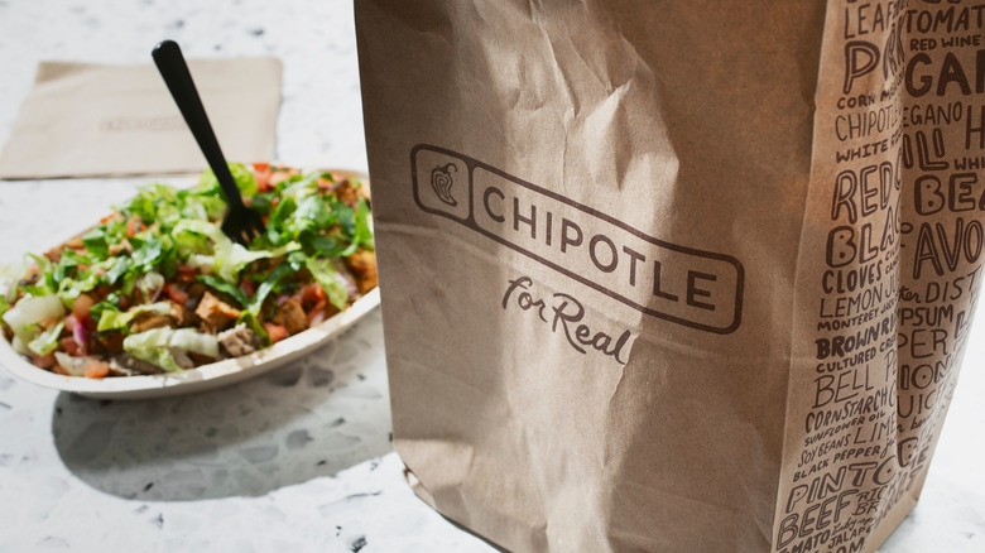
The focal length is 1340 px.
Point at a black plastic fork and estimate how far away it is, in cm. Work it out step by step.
Location: (206, 139)
Edges: (161, 43), (251, 240)
Span in pixels = √((251 - 161)² + (240 - 43)²) = 217 px
Real span ≈ 11.5 cm
Depth = focal length · real span / span in pixels = 1340 · 11.5 / 217 = 71.0 cm
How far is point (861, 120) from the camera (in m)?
0.493
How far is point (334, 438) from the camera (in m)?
0.732
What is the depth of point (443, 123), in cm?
57.7
